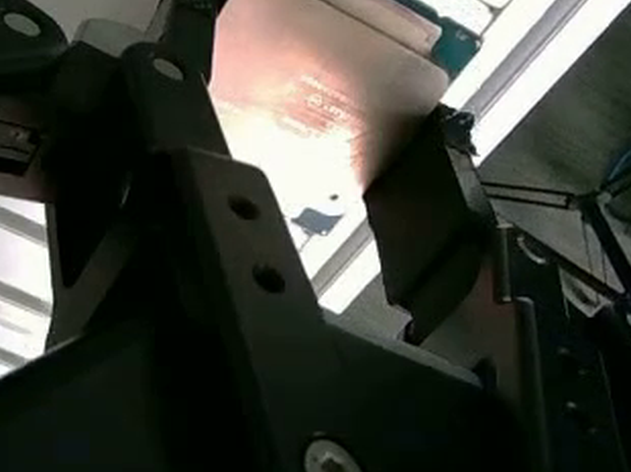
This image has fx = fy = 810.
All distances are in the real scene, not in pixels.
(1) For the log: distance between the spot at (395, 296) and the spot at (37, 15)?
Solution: In the real scene, the spot at (395, 296) and the spot at (37, 15) are separated by 74 mm, point to point.
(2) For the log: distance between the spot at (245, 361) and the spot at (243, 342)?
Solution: In the real scene, the spot at (245, 361) and the spot at (243, 342) are separated by 2 mm, point to point.
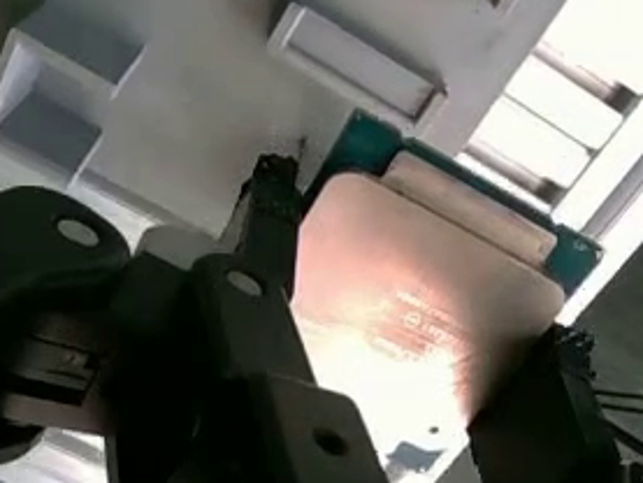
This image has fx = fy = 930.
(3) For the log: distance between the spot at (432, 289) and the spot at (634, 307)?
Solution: In the real scene, the spot at (432, 289) and the spot at (634, 307) are separated by 1272 mm, point to point.
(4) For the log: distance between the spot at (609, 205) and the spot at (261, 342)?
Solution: In the real scene, the spot at (609, 205) and the spot at (261, 342) are separated by 266 mm, point to point.
